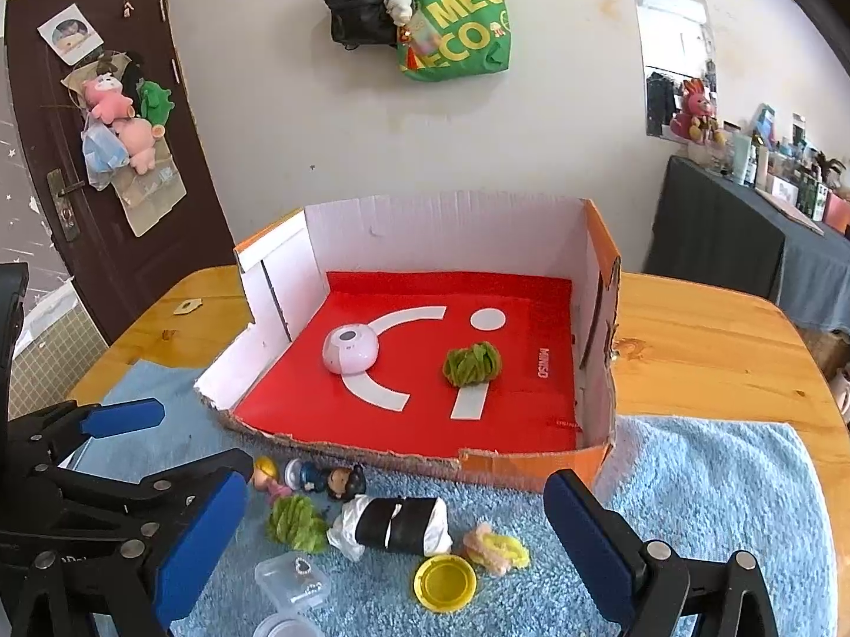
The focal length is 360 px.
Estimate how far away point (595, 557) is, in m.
0.070
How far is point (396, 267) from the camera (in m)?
0.359
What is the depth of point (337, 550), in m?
0.189
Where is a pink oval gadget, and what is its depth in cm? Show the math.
Position in the image: (352, 347)
Opposite edges: (323, 349), (378, 349)
Size in the image = 378 - 323 = 55 px
True size ≈ 4.5 cm
Depth = focal length · true size / size in the image = 360 · 4.5 / 55 = 29.5 cm
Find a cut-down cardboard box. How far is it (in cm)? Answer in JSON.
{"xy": [535, 238], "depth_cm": 28.8}
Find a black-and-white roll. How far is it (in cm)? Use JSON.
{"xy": [394, 525], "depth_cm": 17.6}
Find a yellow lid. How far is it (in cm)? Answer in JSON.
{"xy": [446, 580], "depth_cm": 16.1}
